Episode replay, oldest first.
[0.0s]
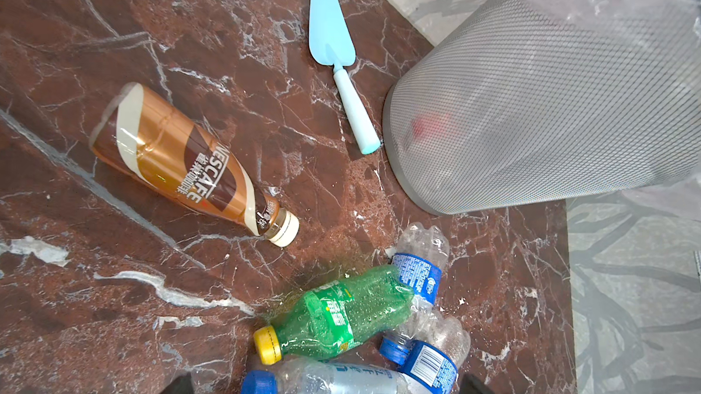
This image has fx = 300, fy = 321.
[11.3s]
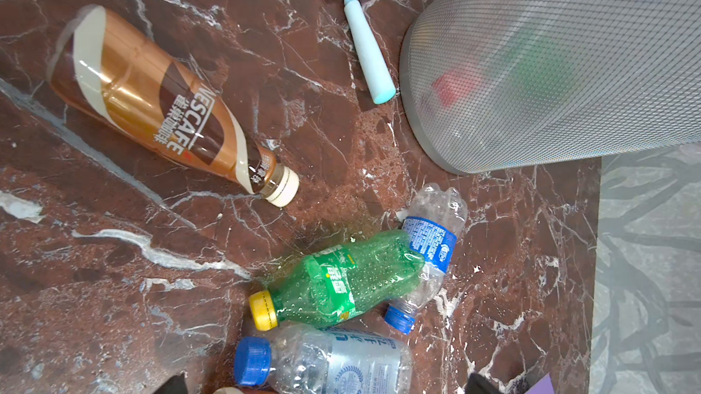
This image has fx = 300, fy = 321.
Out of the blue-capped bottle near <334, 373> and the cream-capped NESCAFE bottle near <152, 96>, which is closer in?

cream-capped NESCAFE bottle

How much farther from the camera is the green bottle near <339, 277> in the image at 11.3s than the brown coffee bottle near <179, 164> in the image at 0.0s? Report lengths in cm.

3.5

